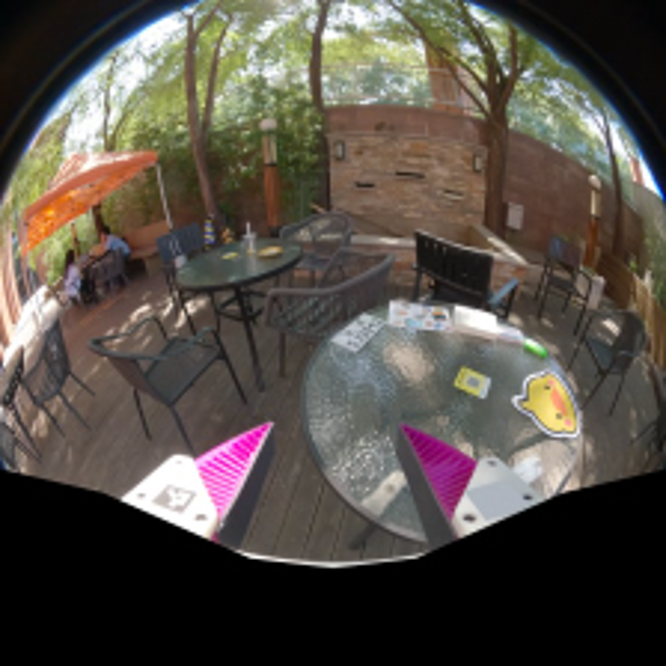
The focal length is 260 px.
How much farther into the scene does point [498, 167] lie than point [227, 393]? 1.27 m.
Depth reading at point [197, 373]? 1.10 m.
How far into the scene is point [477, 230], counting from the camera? 3.26 m.
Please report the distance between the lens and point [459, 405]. 0.52 m.
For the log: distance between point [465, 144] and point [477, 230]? 1.50 m.
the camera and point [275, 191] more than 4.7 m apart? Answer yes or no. No.
